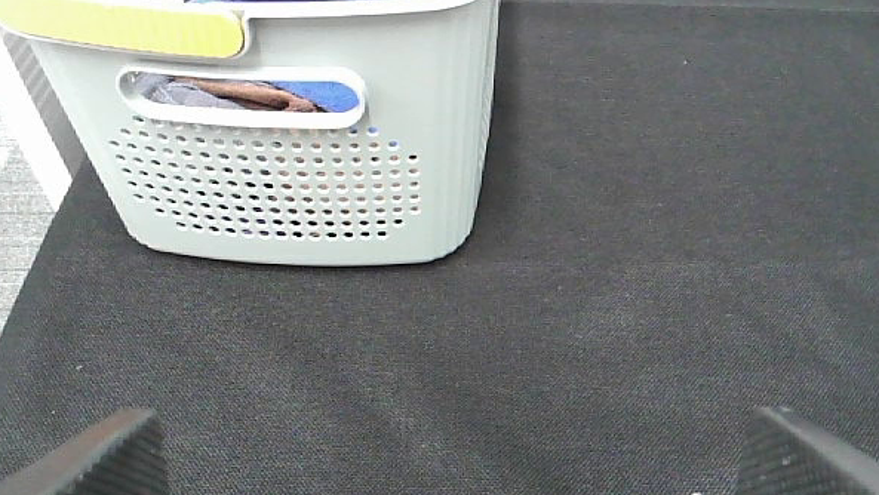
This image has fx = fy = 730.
<question>Which horizontal direction must the brown cloth @ x=255, y=95 itself travel to be centred in the picture?</question>
<answer>Right</answer>
<question>The yellow handle stays where it is. Does the basket @ x=371, y=184 need to move up or down in the image to get there?</question>
<answer>Up</answer>
<question>Which lateral side of the fingertips, as seen in the photo, is the yellow handle on?</question>
<answer>Left</answer>
<question>Please indicate whether the basket @ x=371, y=184 is to the right or left of the gripper jaws in the image.</question>
<answer>Left</answer>
<question>For the gripper to back away from the brown cloth @ x=255, y=95, is the correct image-space direction up or down?</question>
<answer>Down</answer>
